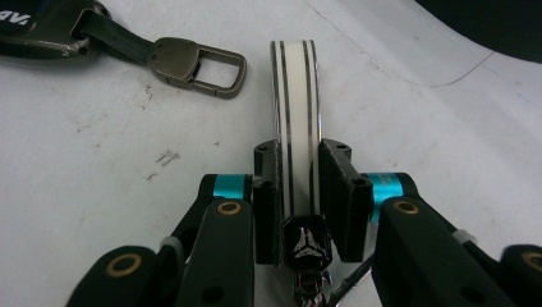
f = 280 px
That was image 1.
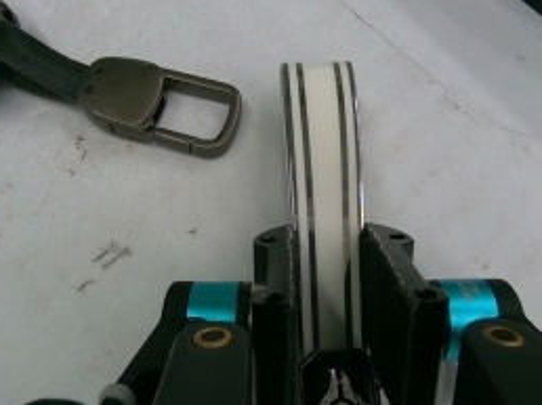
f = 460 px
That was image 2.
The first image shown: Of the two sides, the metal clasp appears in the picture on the left.
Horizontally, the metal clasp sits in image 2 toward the left.
